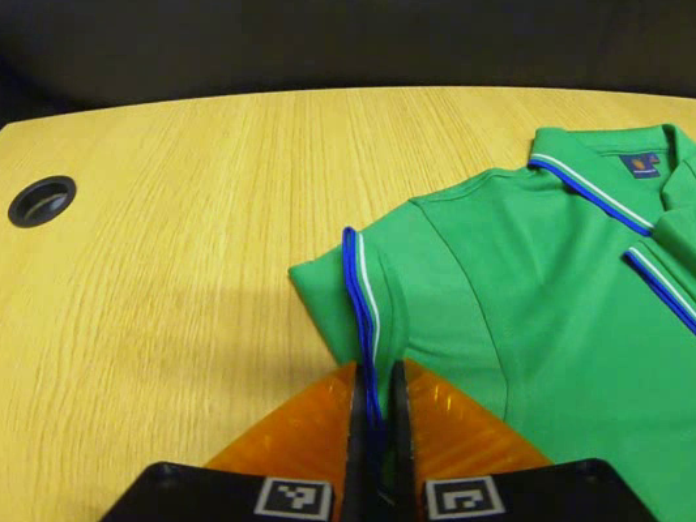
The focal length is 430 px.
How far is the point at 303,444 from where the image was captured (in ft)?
0.319

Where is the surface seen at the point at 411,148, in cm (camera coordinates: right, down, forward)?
(3.9, -7.9, 24.7)

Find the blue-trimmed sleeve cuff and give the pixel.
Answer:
(361, 308)

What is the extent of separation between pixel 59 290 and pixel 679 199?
0.348 metres

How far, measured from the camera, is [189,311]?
166 millimetres

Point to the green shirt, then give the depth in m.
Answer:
(597, 308), 0.168 m

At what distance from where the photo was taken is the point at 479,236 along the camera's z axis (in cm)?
19.7

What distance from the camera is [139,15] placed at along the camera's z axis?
0.239 meters

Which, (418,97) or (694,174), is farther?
(418,97)

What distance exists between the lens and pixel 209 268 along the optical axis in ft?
0.597

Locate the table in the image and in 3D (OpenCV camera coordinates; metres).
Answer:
(140, 242), at (-0.105, -0.007, 0.193)

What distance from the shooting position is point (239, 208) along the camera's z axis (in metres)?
0.211

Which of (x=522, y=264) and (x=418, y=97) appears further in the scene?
(x=418, y=97)

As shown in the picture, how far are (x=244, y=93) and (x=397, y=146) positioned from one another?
158mm

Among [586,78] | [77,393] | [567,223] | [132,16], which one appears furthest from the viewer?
[586,78]

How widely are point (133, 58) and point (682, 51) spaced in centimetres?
53.9

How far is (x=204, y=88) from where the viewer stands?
307 mm

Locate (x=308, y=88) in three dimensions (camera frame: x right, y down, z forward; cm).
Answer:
(-3.5, -16.2, 31.9)

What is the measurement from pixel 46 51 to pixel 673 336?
48.6cm

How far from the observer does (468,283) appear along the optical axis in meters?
0.181
